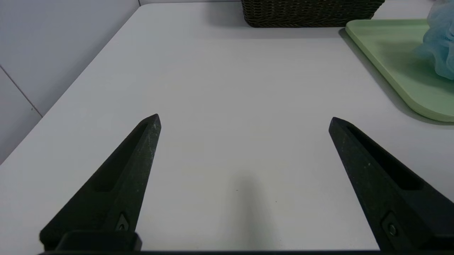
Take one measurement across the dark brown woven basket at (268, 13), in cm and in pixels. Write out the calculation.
True size: about 23.7 cm
Opposite edges: (243, 13), (374, 13)
Apparent size = 374 - 243 = 131 px
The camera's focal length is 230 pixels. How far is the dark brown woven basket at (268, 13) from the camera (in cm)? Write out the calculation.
Depth = focal length * true size / apparent size = 230 * 23.7 / 131 = 41.6 cm
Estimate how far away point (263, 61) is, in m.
0.346
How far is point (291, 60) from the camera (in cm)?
34.8
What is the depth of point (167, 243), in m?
0.165
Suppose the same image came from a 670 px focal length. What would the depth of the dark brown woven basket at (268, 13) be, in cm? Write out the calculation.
Depth = focal length * true size / apparent size = 670 * 23.7 / 131 = 121.2 cm
